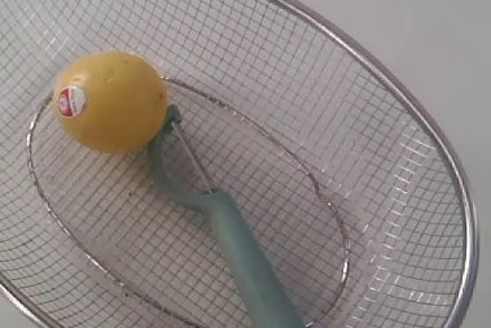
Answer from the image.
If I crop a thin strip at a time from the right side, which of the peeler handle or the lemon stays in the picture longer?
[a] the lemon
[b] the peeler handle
[a] the lemon
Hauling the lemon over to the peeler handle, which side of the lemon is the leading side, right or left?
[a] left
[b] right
[b] right
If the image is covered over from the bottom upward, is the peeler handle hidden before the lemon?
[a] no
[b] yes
[b] yes
